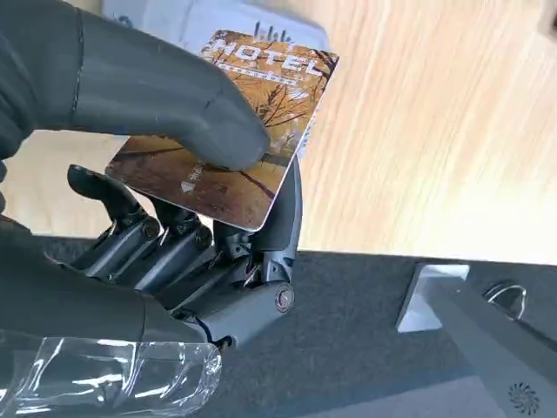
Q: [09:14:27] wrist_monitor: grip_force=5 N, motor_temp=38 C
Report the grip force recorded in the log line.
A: 5 N
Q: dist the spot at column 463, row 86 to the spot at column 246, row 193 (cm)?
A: 27.2
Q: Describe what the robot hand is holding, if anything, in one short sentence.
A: It is holding a brown and orange card printed with the word HOTEL.
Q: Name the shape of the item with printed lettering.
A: Flat rectangle
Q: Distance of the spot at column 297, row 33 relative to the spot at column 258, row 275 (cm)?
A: 15.4
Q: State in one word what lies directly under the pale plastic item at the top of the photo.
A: Table
